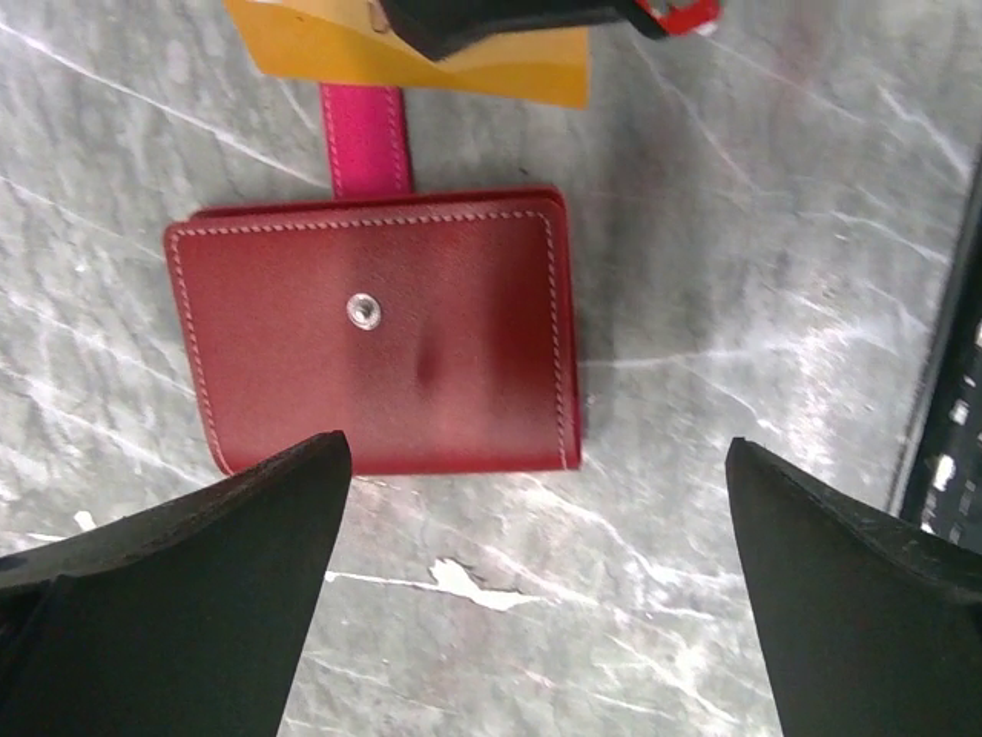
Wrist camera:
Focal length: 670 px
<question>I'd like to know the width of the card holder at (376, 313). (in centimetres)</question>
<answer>7.4</answer>
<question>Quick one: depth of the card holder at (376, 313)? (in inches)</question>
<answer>6.8</answer>
